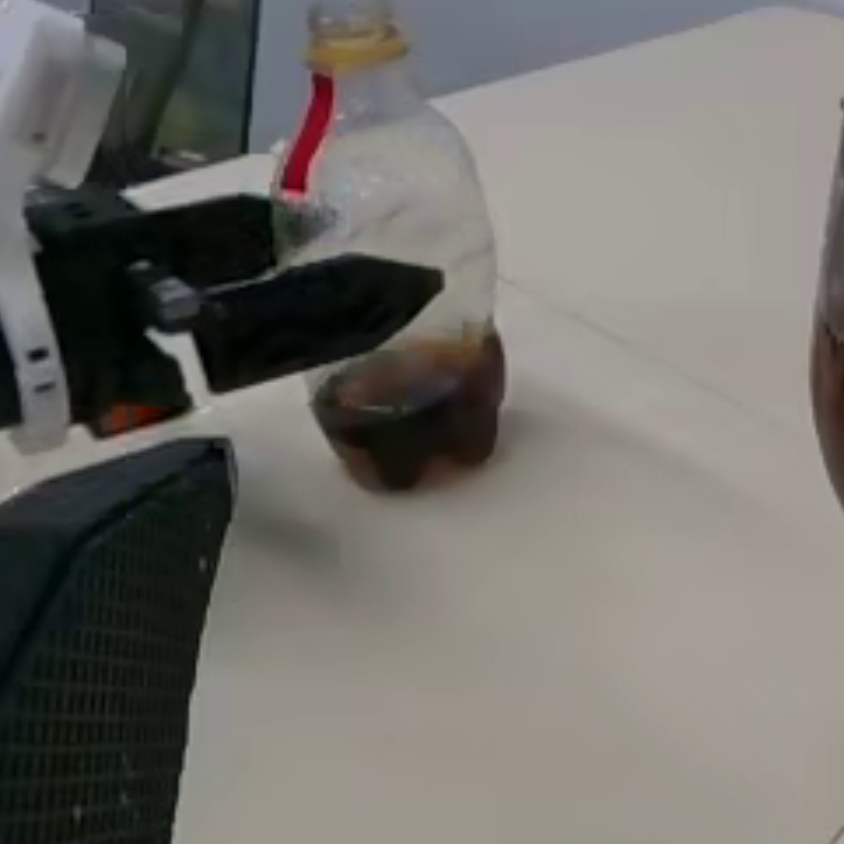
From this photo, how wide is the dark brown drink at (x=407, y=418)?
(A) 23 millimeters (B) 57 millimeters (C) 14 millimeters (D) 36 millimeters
B
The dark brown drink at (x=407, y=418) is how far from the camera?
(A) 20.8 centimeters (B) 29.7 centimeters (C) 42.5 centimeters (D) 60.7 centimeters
C
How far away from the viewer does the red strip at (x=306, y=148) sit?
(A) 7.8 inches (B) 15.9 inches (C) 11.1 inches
B
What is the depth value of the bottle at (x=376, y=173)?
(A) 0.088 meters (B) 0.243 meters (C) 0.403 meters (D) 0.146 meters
C
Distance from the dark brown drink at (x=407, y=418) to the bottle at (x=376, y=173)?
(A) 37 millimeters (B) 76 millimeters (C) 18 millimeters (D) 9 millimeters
B
